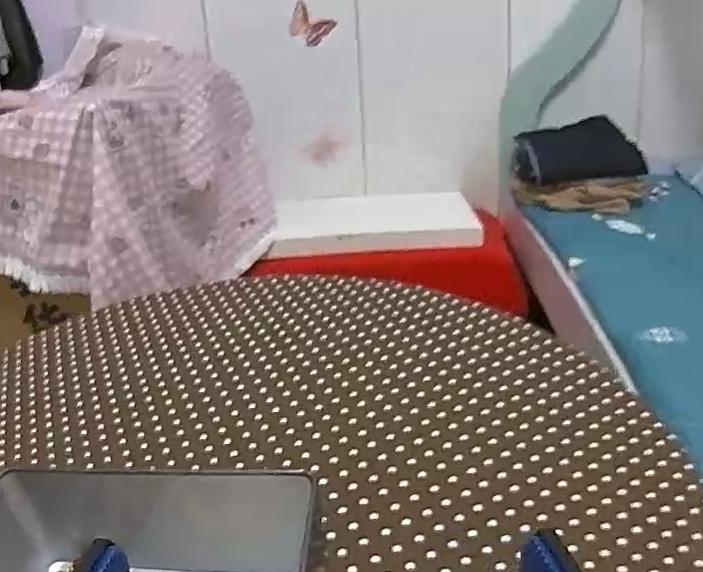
> Could you check if the surface at <582, 92> is closer to the camera than 0.84m? (Y/N)
N
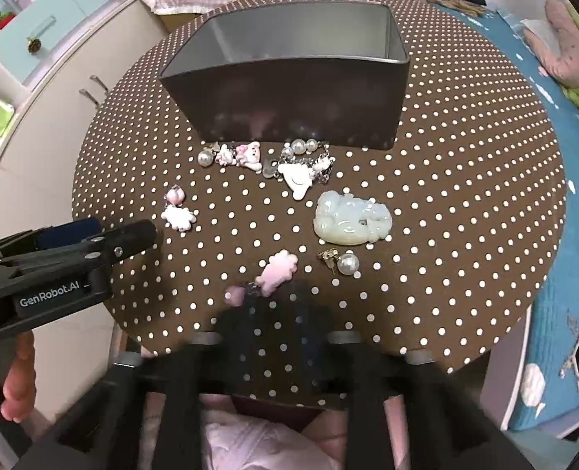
> Could you check if the surface at <439, 341> is closer to the camera than 0.046m? (Y/N)
N
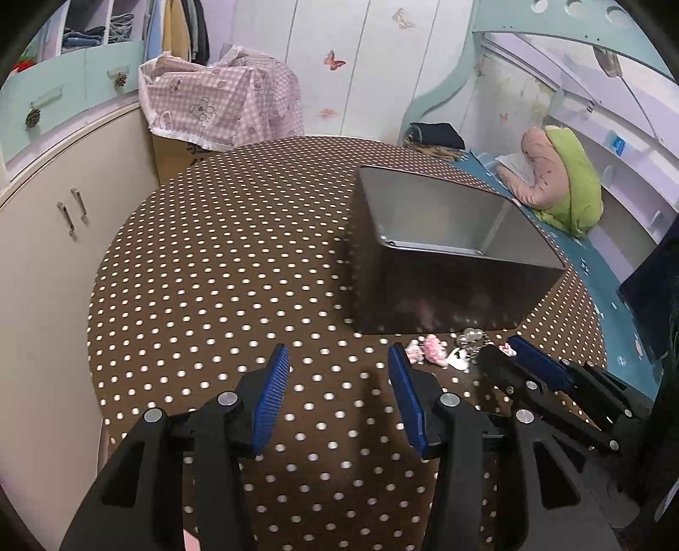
> Could you check if the surface at <390, 192> is closer to the camera than 0.5m? (Y/N)
Y
